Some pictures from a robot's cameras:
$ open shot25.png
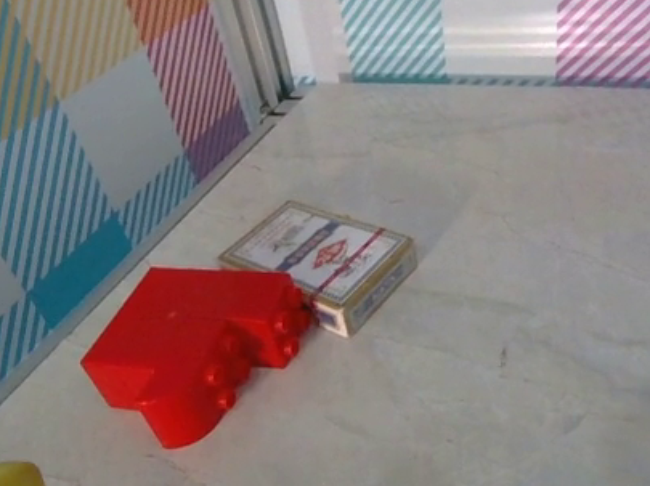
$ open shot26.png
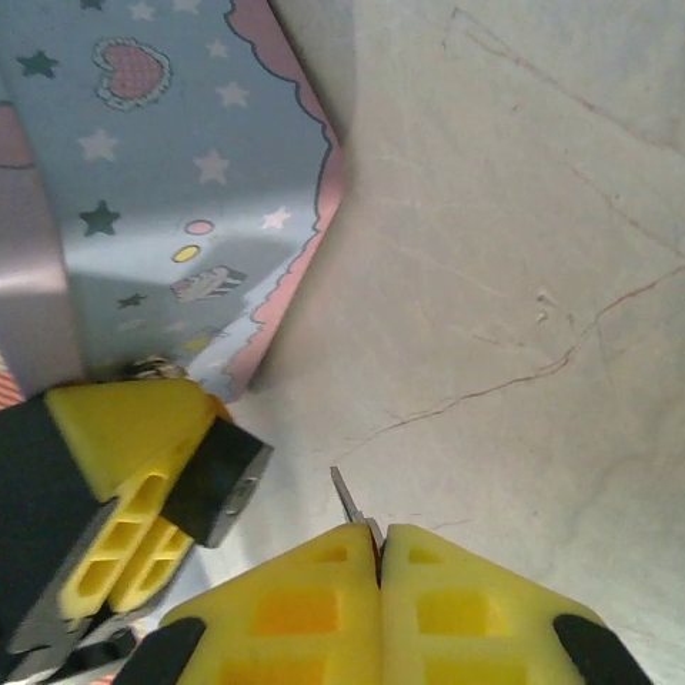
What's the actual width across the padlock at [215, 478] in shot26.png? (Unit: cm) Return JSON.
{"estimate_cm": 2.0}
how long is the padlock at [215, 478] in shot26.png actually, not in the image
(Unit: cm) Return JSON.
{"estimate_cm": 3.1}
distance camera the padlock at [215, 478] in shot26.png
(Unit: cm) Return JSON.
{"estimate_cm": 14.9}
